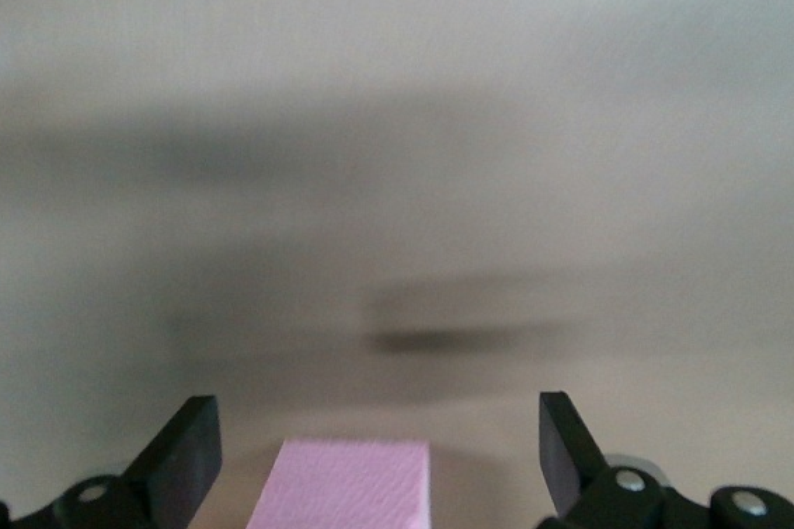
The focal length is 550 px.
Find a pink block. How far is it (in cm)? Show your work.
Position in the image: (331, 489)
Edges: (264, 489), (428, 489)
Size in pixels = 428 − 264 = 164 px
Actual size ≈ 6.0 cm
Distance = focal length × actual size ÷ size in pixels = 550 × 6.0 ÷ 164 = 20.1 cm
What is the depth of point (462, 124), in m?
0.179
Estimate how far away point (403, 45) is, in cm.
17.4
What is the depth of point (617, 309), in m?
0.193
